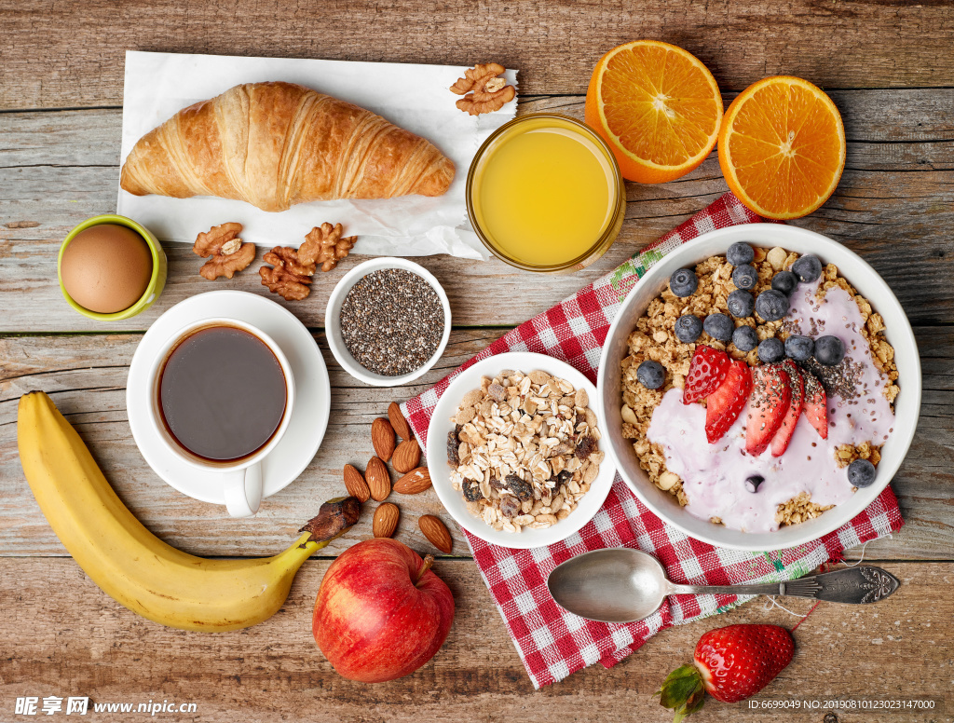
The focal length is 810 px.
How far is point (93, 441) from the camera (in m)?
0.473
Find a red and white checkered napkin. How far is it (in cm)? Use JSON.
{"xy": [620, 510], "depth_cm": 45.0}
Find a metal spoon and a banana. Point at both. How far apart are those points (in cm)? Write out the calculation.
Metal spoon: at (649, 585), depth ≈ 44.1 cm
Banana: at (141, 550), depth ≈ 45.3 cm
Gap across the image ≈ 28.4 cm
Depth gap = 45.3 − 44.1 = 1.2 cm
Distance = √(gap across the image² + depth gap²) = √(28.4² + 1.2²) = 28.4 cm
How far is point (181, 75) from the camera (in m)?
0.455
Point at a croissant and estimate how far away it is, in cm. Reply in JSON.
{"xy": [282, 151], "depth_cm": 42.8}
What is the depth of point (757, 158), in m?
0.411
